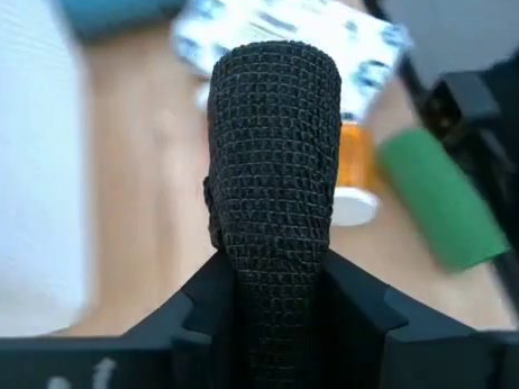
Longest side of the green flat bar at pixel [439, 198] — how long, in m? I'd guess 0.112 m.
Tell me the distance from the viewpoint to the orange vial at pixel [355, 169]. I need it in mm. It's roughly 281 mm from the lens.
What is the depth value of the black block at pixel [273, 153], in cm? 8.9 cm from the camera.
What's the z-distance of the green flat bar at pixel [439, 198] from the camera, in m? Approximately 0.264 m.
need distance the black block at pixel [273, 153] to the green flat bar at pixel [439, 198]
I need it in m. Roughly 0.225 m in a straight line.
